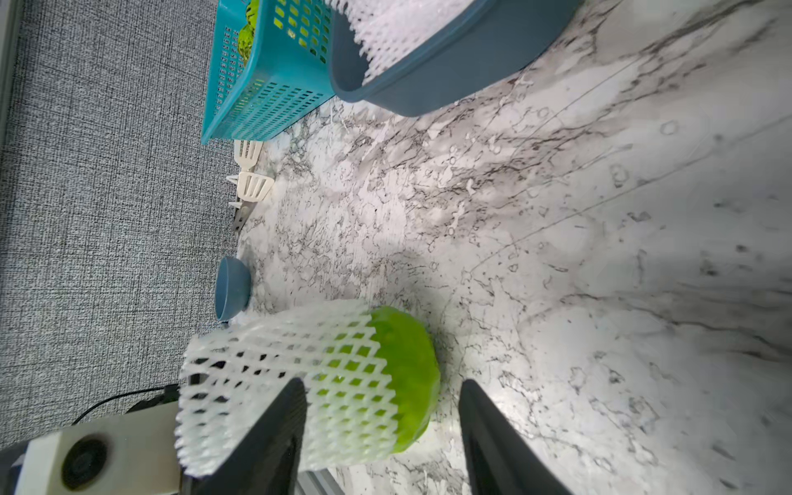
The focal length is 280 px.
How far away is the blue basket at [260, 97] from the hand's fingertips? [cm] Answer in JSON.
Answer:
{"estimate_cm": 34.1}
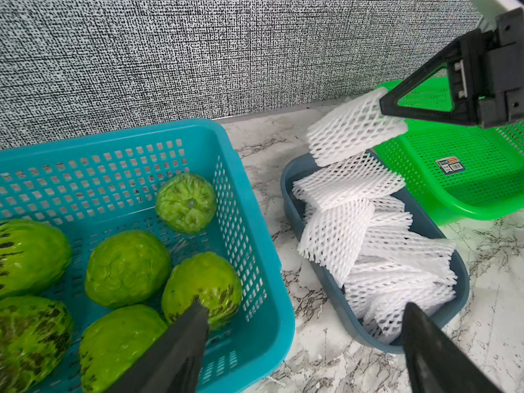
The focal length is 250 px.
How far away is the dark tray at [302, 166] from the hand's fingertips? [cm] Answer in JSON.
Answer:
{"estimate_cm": 26.7}
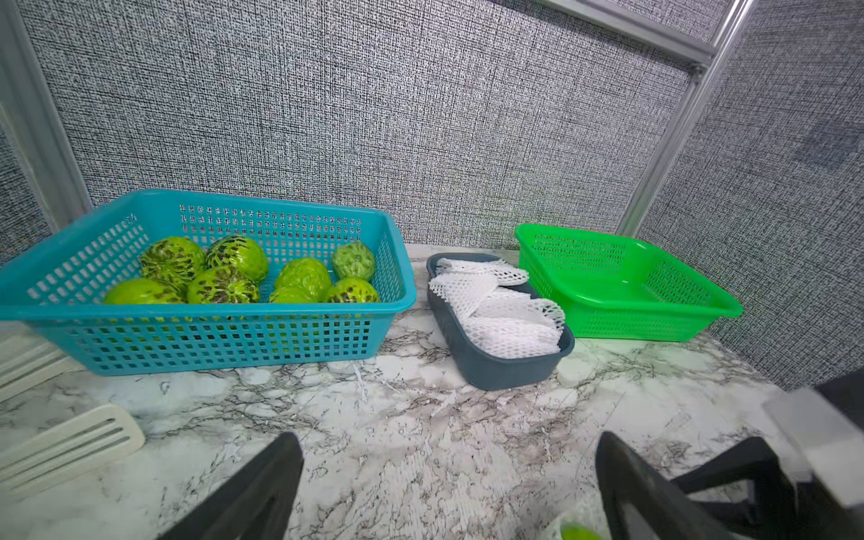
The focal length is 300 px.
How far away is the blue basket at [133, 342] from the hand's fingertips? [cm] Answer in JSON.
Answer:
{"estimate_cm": 32.9}
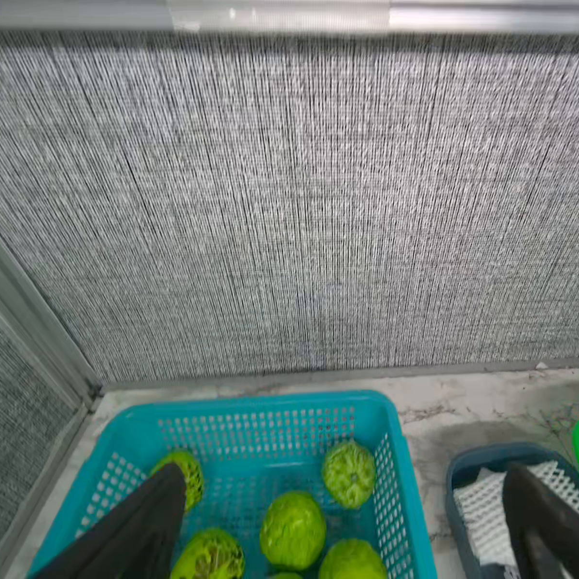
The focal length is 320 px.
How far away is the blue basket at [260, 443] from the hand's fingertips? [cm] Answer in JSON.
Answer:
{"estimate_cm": 37.5}
